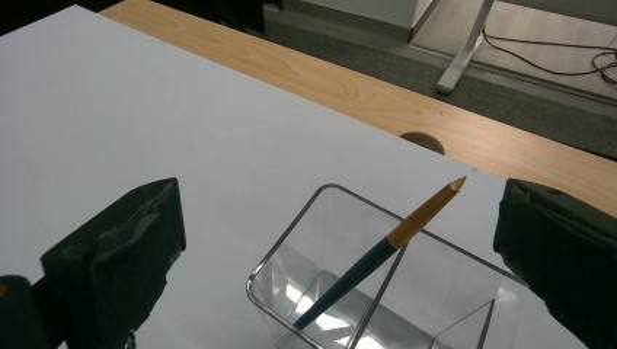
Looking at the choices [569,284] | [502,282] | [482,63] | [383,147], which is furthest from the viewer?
[482,63]

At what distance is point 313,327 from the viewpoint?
198 millimetres

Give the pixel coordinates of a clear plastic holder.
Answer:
(364, 290)

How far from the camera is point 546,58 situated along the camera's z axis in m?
1.469

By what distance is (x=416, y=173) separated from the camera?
0.275 meters

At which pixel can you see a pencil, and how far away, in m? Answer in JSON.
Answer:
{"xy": [379, 252], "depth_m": 0.133}

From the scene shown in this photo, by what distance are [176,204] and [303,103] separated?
0.871ft

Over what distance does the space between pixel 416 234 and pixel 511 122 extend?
53.10 inches

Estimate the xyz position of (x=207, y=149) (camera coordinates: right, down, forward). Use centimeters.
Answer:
(-9.4, -2.3, 29.6)

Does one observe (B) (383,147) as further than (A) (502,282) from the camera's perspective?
Yes

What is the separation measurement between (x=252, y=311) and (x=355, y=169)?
0.468 ft

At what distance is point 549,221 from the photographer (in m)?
0.070

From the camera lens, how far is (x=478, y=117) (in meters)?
0.348

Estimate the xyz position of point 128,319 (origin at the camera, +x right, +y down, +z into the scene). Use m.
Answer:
(-0.036, 0.029, 0.064)

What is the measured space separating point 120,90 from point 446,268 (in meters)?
0.369

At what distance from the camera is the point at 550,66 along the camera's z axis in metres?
1.431

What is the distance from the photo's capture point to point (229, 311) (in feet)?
0.680

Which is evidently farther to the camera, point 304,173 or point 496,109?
point 496,109

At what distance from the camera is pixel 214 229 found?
0.803 ft
